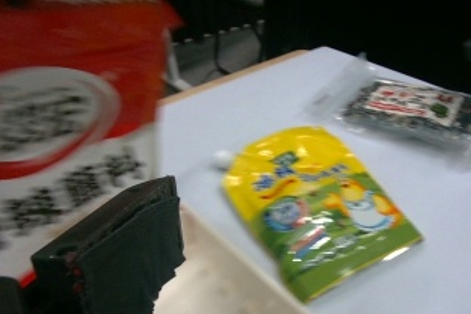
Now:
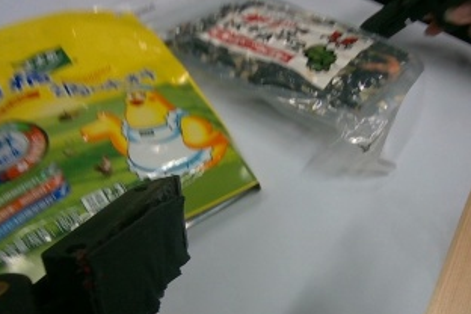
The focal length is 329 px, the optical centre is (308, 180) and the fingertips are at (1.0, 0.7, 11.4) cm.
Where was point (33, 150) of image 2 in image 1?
[303, 212]
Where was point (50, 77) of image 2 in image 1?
[294, 169]
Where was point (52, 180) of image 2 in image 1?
[317, 229]
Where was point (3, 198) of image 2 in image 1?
[297, 237]
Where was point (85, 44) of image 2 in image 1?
[303, 148]
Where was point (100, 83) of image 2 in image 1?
[319, 173]
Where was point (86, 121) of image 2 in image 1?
[323, 196]
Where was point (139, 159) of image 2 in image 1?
[357, 219]
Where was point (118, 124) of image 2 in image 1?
[340, 199]
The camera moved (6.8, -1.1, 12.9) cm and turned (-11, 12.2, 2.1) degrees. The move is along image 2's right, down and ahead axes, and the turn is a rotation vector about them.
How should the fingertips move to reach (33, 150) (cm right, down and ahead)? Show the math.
Same point in image 1: (303, 212)
Lens distortion: small
Corrected for the turn = (303, 212) rotated by (11, -12.2, -2.1) degrees = (231, 150)
Disparity in x = 231 - 33 = 198 px
Pixels from centre = 231 - 308 = -77 px
Depth = (focal length * move right - pixels from centre * move ahead) / disparity = (329 * 6.8 - (-77) * 12.9) / 198 = (2237.2 - (-993.3)) / 198 = 3230.5 / 198 = 16.3 cm
Right of the camera: about -13.8 cm
Down from the camera: about -1.5 cm
Offset = (right, down, depth) - fingertips = (-13.8, -1.5, 16.3) - (1.0, 0.7, 11.4) = (-14.8, -2.2, 4.9) cm
Between the fingers? no
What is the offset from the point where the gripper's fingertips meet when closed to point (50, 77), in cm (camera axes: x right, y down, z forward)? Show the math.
Same point in image 1: (294, 169)
Lens distortion: small
Corrected for the turn = (294, 169) rotated by (11, -12.2, -2.1) degrees = (219, 105)
Disparity in x = 219 - 50 = 169 px
Pixels from centre = 219 - 308 = -89 px
Depth = (focal length * move right - pixels from centre * move ahead) / disparity = (329 * 6.8 - (-89) * 12.9) / 169 = (2237.2 - (-1148.1)) / 169 = 3385.3 / 169 = 20.0 cm
Right of the camera = (x - centre x) * depth / focal length = (50 - 308) * 20.0 / 329 = -15.7 cm
Down from the camera = (y - centre y) * depth / focal length = (77 - 180) * 20.0 / 329 = -6.3 cm
Offset = (right, down, depth) - fingertips = (-15.7, -6.3, 20.0) - (1.0, 0.7, 11.4) = (-16.7, -7.0, 8.6) cm
Between the fingers? no
